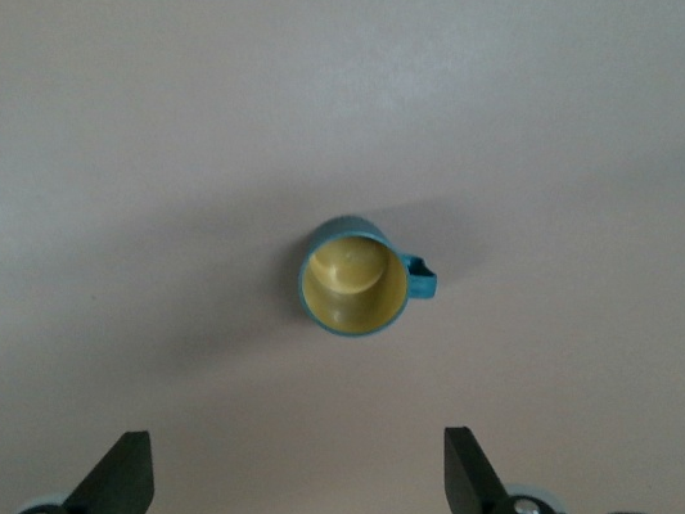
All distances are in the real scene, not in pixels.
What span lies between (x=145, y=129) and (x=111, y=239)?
10.5 centimetres

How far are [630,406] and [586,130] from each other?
278 mm

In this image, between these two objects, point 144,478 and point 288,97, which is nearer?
point 144,478

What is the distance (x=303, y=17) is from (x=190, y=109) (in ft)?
0.40

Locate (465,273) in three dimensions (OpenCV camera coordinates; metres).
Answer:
(0.113, 0.015, 0.461)

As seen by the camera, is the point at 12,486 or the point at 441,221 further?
the point at 12,486

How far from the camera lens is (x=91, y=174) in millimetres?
430

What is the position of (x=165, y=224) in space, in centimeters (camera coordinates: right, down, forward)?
(-15.9, -2.9, 44.2)

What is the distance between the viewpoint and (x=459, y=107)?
16.77 inches

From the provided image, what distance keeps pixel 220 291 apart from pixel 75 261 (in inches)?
5.30

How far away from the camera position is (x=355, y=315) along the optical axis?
1.359ft

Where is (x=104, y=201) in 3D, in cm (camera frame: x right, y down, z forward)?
(-21.1, -5.0, 43.5)

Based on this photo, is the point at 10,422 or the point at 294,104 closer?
the point at 294,104

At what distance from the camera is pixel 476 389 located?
0.49m

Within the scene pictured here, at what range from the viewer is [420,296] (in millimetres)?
382

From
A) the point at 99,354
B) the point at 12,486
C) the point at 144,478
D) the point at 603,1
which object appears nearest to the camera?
the point at 144,478

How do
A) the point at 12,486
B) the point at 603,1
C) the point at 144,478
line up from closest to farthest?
the point at 144,478
the point at 603,1
the point at 12,486

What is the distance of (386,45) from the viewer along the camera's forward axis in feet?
1.35

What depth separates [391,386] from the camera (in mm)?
485

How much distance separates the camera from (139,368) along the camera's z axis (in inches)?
18.64

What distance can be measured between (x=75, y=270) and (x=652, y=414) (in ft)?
1.89

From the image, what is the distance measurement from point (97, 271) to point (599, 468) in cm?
53.5

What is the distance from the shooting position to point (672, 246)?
0.46 metres
